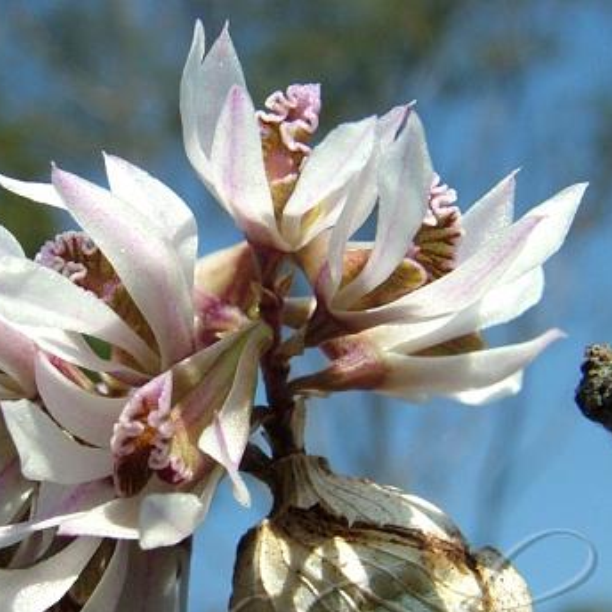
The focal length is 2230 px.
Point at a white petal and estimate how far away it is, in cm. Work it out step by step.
Location: (488, 264)
Edges: (344, 319), (584, 191)
Span in the image = sqrt((584 - 344)**2 + (319 - 191)**2) = 272 px
Real span ~ 2.0 cm
Depth = focal length * real span / span in the image = 2230 * 2.0 / 272 = 16.4 cm
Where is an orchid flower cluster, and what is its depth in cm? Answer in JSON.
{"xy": [169, 365], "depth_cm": 16.3}
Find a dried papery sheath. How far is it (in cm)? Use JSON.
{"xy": [369, 602], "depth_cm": 15.8}
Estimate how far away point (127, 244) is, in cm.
15.8
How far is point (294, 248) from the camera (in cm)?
16.7
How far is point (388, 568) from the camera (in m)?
0.159
